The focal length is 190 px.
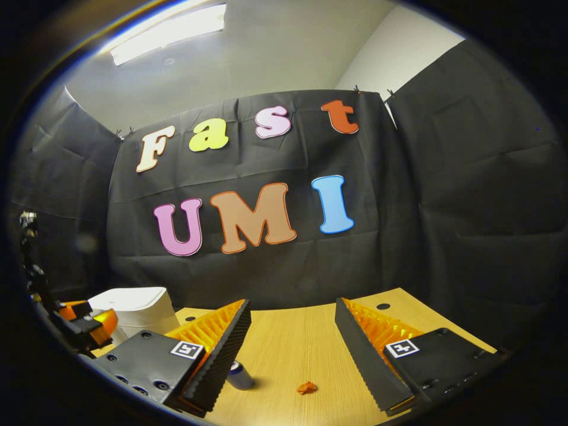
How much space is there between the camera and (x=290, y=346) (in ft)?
1.49

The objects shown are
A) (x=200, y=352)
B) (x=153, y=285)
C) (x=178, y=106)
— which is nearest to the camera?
(x=200, y=352)

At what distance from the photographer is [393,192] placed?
932mm

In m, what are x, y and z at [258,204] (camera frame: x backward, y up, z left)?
(-0.912, 0.048, 0.117)

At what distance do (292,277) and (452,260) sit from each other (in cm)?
85.0

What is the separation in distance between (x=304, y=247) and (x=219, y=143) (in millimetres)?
762

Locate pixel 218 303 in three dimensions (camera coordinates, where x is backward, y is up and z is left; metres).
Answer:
(-0.817, -0.490, 0.327)

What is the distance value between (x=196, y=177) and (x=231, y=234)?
0.39 meters

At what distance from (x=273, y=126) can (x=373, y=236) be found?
2.763ft

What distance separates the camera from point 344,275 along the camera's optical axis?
2.794 feet

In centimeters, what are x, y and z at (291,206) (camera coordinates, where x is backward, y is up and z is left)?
(-91.7, 3.8, -3.5)

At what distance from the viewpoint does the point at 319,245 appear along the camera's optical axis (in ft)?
2.89

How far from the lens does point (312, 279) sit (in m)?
0.85

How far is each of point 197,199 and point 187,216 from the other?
4.25 inches

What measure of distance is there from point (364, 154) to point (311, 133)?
12.39 inches

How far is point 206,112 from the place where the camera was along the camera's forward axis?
998 millimetres

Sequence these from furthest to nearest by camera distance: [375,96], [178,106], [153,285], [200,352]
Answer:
1. [178,106]
2. [375,96]
3. [153,285]
4. [200,352]

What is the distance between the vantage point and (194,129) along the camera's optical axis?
0.97m

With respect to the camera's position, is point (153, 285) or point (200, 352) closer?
point (200, 352)

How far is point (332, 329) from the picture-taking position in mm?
519

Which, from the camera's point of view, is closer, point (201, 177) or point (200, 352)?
point (200, 352)

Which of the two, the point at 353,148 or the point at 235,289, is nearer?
the point at 235,289

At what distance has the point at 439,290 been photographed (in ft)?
2.50
